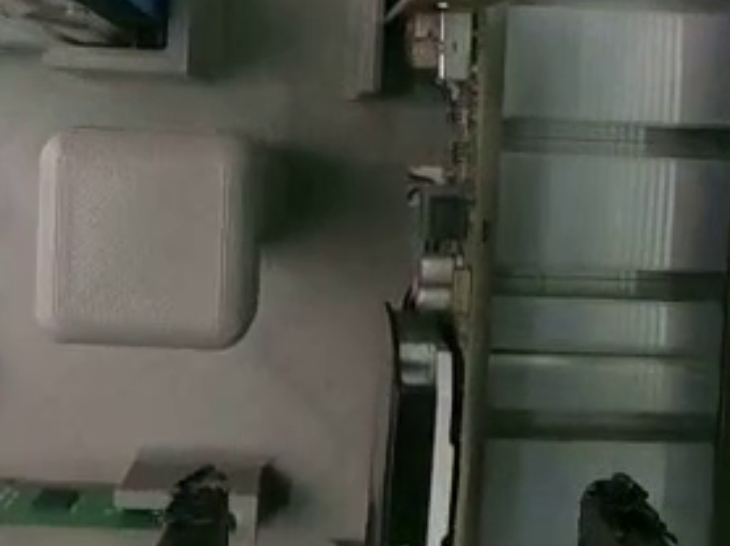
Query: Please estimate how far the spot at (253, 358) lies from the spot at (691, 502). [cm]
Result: About 12.9 centimeters.
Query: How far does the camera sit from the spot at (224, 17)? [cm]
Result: About 26.8 centimeters.
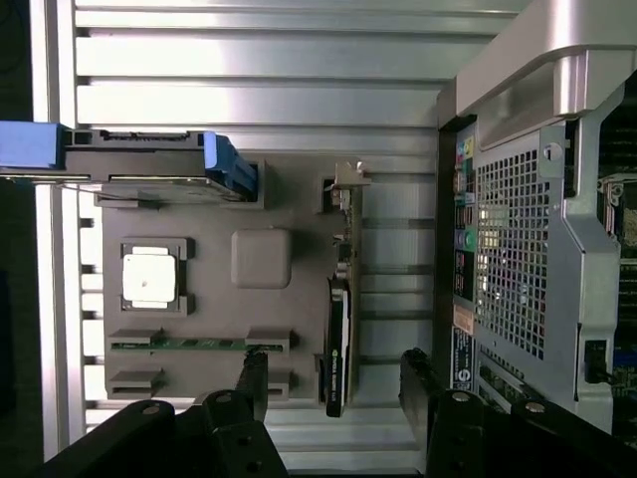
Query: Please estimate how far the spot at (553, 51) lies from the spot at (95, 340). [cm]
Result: About 38.1 centimeters.
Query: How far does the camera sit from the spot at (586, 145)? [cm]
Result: About 18.5 centimeters.
